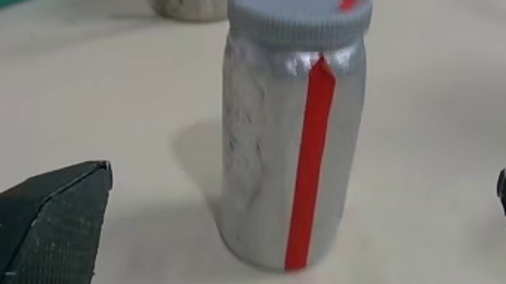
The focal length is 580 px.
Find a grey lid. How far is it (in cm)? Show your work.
Pixel: (287, 9)
Edge pixels: (228, 11), (372, 11)
Apparent span = 372 − 228 = 144 px
Physical span ≈ 4.9 cm
Depth = focal length × physical span ÷ apparent span = 580 × 4.9 ÷ 144 = 19.7 cm
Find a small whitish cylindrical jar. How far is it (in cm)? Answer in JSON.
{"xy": [293, 56], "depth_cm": 19.1}
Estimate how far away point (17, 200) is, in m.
0.077
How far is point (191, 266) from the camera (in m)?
0.246
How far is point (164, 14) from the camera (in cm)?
47.0
